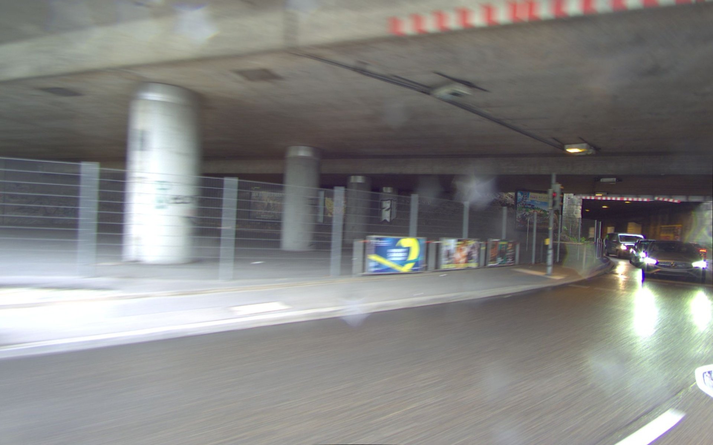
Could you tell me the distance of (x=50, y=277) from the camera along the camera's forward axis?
6525 millimetres

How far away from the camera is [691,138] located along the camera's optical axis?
11.9 meters

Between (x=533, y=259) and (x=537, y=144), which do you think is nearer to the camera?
(x=537, y=144)

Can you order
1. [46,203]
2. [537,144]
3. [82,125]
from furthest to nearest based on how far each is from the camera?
[46,203] → [82,125] → [537,144]

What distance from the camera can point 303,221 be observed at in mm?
16130

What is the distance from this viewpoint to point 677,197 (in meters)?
30.9

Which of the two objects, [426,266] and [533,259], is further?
[533,259]

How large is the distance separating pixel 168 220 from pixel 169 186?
0.79m

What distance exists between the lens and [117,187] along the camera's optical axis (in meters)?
36.5

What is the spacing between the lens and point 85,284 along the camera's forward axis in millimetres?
6599

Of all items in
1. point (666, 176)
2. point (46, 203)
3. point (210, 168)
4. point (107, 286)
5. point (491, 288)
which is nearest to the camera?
point (107, 286)

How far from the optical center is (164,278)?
7.25 metres

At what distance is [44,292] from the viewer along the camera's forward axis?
236 inches

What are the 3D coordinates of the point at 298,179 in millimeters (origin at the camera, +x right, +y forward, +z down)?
(-2683, 15988, -1934)

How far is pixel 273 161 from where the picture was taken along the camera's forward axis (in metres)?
24.3

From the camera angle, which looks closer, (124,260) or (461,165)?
(124,260)

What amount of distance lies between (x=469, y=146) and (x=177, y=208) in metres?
10.9

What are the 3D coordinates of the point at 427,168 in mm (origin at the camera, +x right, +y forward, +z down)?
(3919, 20949, -3111)

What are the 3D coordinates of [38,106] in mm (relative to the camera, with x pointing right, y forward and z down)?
(-10765, 12282, -3830)

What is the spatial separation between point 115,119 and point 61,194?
2647 centimetres

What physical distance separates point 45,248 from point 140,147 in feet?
16.9

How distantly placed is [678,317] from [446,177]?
18.1 metres

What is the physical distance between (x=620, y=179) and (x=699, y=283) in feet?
37.0
